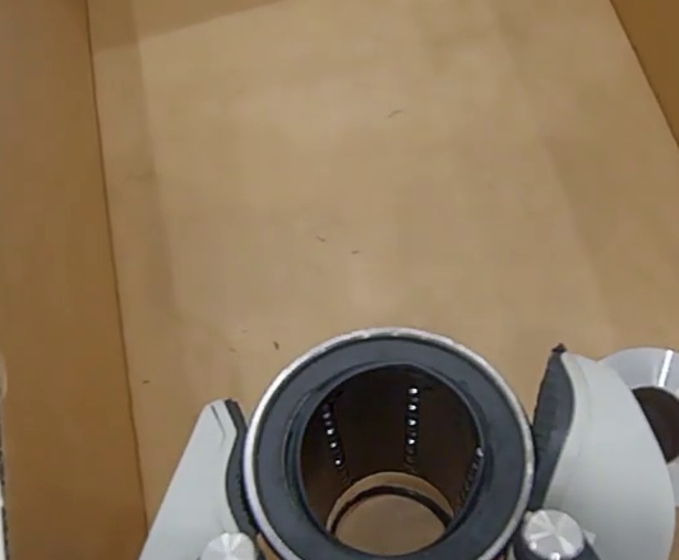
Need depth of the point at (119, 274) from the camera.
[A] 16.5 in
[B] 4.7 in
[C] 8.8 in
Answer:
C
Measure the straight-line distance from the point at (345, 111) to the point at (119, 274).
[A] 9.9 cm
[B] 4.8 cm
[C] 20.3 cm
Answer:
A
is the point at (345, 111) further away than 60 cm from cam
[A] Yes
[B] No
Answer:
B
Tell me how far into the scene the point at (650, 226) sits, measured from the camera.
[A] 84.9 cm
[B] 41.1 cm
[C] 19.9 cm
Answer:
C
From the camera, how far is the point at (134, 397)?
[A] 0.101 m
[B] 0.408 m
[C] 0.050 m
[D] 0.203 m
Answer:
D
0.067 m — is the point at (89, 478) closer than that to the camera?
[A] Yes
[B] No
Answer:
B
